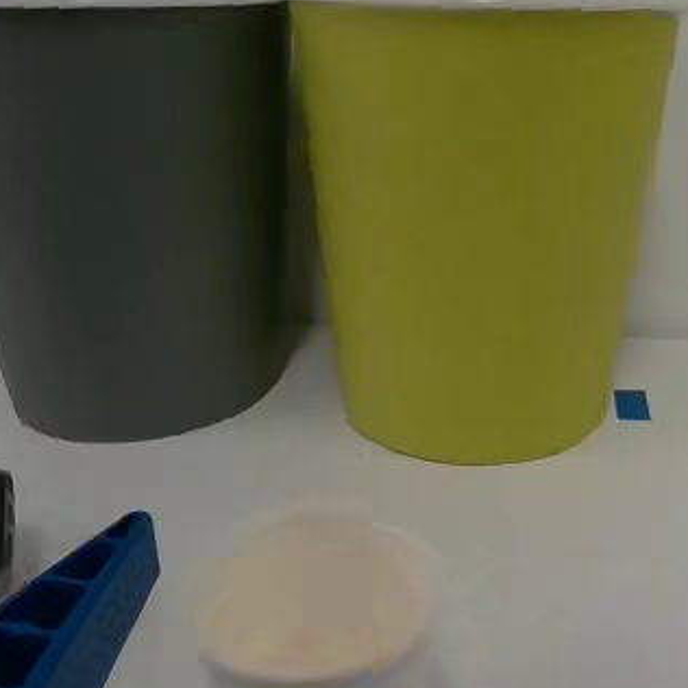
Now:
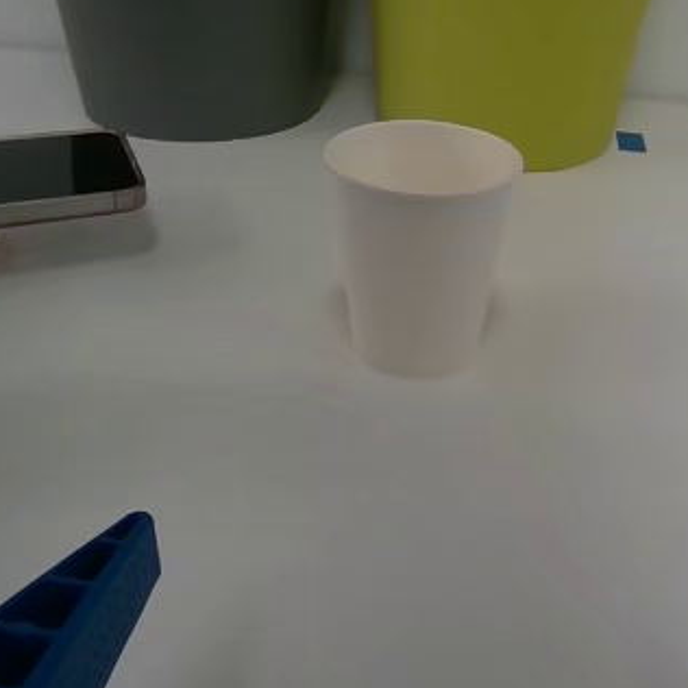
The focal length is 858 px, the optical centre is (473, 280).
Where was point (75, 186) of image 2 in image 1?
out of view
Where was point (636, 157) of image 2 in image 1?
[636, 426]
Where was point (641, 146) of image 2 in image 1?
[643, 410]
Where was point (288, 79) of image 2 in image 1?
[237, 360]
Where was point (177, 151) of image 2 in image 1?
[106, 455]
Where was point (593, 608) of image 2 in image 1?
out of view
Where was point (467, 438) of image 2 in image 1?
out of view
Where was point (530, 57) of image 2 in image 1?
[499, 341]
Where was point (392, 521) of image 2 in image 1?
out of view
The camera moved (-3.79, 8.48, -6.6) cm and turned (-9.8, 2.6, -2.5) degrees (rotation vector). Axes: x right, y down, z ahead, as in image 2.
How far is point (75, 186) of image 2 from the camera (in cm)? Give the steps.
Match in image 1: out of view, so can't triangulate
Estimated depth ≈ 37.1 cm
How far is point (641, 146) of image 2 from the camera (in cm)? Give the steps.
Match in image 1: (643, 410)
Lens distortion: small
Corrected for the turn = (643, 410) rotated by (9.8, -2.6, 2.5) degrees = (599, 268)
Parallax in y = 268 − 146 = 122 px
Pixels from centre = 268 − 280 = -12 px
Depth = (focal length × move down − pixels from centre × move ahead) ÷ parallax = (858 × 8.48 − (-12) × (-6.6)) ÷ 122 = (7275.84 − 79.2) ÷ 122 = 7196.64 ÷ 122 = 59.0 cm
